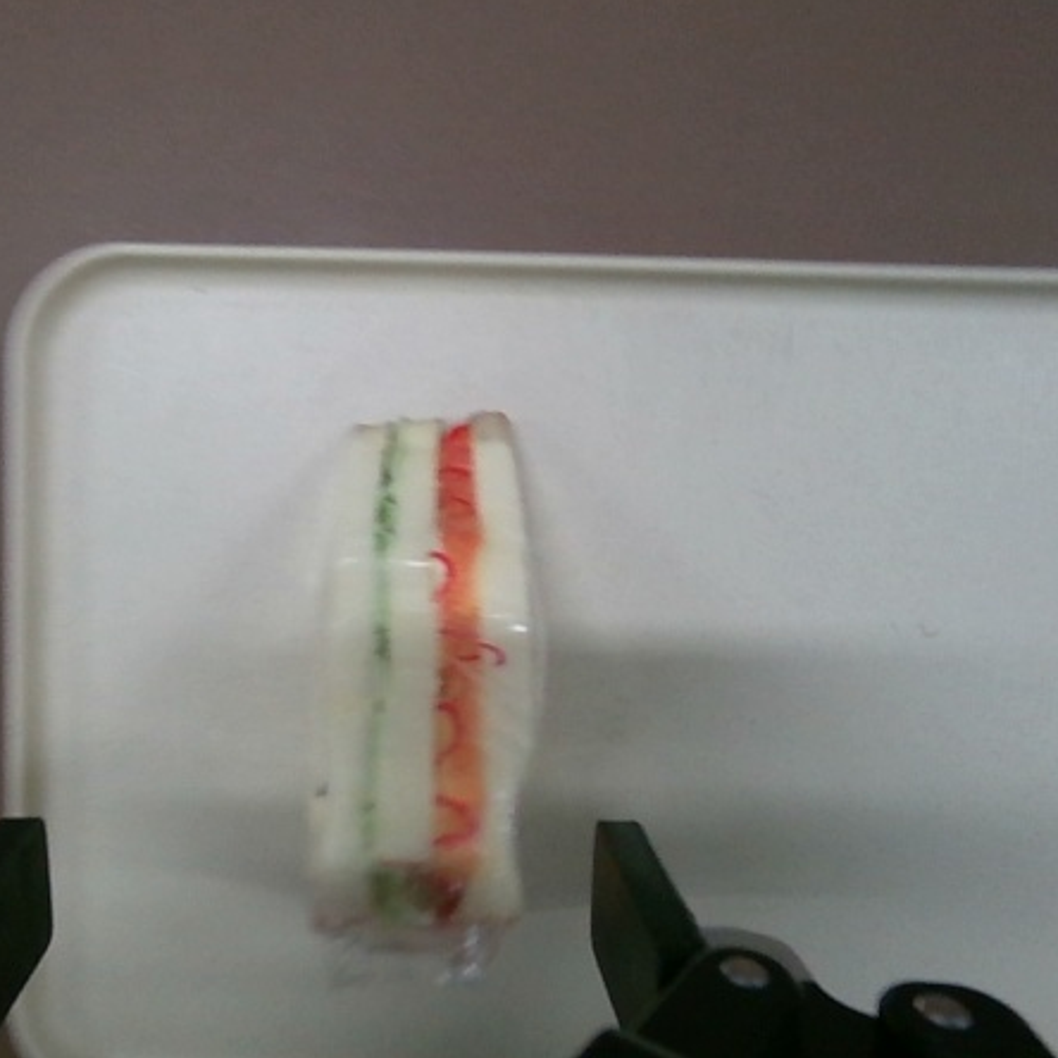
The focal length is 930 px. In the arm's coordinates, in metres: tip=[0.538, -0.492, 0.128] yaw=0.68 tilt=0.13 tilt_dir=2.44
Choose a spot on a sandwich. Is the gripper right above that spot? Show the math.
Sandwich: at (425, 666)
Where the gripper would land: (345, 768)
Error right in the picture ≈ 0.017 m
Error up in the picture ≈ 0.021 m
Picture right, in the arm's axes = (cos(yaw), sin(yaw)) = (cos(0.68), sin(0.68)) = (0.778, 0.629)
Picture up, in the arm's axes = (-sin(yaw), cos(yaw)) = (-0.629, 0.778)
Move = error right · picture right + error up · picture up = 0.017 · (0.778, 0.629) + 0.021 · (-0.629, 0.778) = (0.000, 0.027) m
New position = tip + move = (0.538, -0.492) + (0.000, 0.027) = (0.538, -0.465) m
Distance to move = √(0.000² + 0.027²) = 0.027 m
Lined up (within 0.02 m)? 0.027 ≥ 0.02, so no
